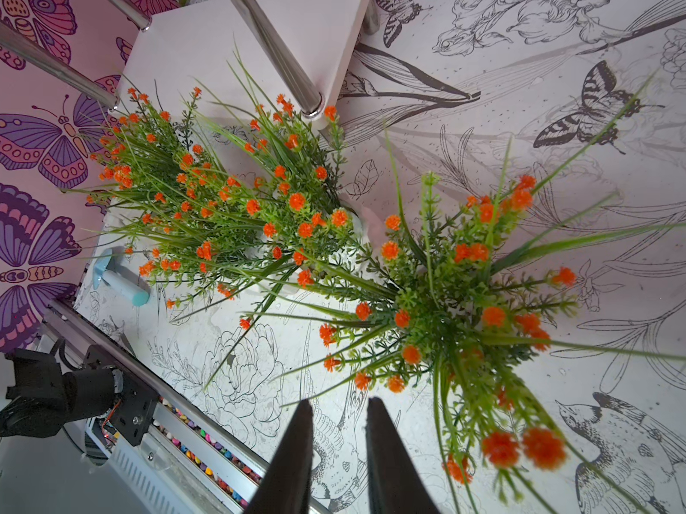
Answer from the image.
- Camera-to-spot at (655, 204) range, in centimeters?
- 23.4 cm
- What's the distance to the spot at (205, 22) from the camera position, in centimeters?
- 45.6 cm
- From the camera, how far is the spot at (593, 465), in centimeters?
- 21.9 cm
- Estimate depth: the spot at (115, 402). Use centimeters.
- 43.2 cm
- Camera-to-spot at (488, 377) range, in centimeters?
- 11.9 cm
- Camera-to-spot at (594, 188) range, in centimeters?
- 25.3 cm
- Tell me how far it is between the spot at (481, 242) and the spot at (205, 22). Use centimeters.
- 55.3 cm
